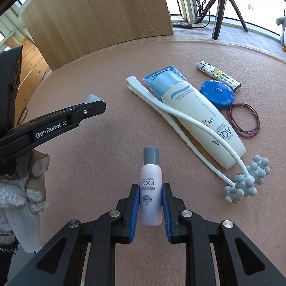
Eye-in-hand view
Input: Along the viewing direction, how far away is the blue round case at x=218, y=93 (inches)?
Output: 6.0 in.
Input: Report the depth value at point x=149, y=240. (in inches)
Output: 5.0 in.
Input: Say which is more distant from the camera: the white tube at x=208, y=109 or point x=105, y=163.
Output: Point x=105, y=163.
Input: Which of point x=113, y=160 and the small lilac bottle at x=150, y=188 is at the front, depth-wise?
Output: The small lilac bottle at x=150, y=188.
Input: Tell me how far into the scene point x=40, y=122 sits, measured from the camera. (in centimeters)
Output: 8.4 cm.
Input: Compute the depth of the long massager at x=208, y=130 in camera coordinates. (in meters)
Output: 0.118 m.
